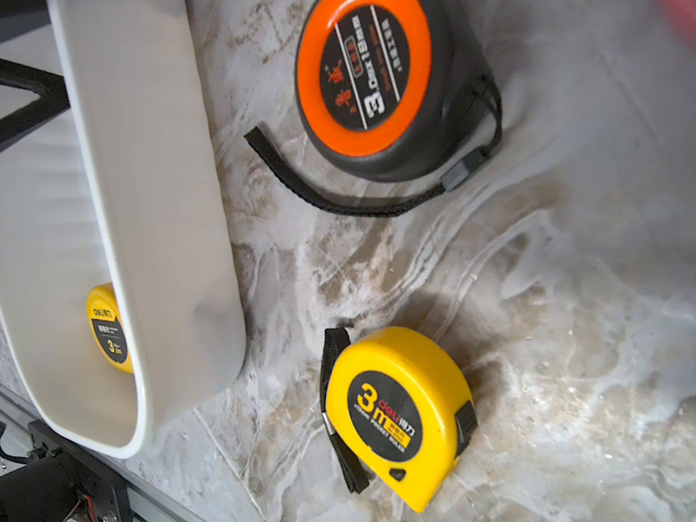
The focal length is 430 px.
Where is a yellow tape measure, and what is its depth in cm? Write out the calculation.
Position in the image: (397, 393)
Edges: (399, 328), (399, 494)
Size in the image = 494 - 328 = 166 px
Actual size: about 6.0 cm
Distance = focal length * actual size / size in the image = 430 * 6.0 / 166 = 15.5 cm
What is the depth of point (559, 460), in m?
0.152
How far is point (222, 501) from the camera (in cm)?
29.2
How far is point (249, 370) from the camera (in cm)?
24.2
